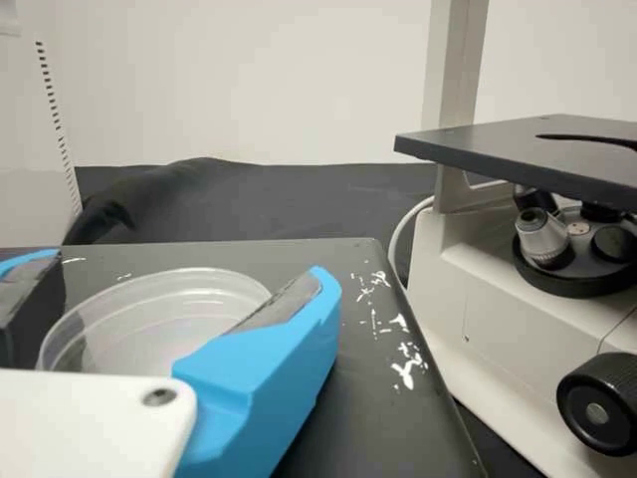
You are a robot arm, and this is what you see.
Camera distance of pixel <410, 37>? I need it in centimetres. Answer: about 75 cm
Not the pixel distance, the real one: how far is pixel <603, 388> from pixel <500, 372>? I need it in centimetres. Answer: about 10 cm
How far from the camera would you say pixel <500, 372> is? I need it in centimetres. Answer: about 29 cm
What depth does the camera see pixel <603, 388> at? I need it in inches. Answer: about 8 in
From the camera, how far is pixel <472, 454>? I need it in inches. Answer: about 4 in
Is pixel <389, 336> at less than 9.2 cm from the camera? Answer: nope
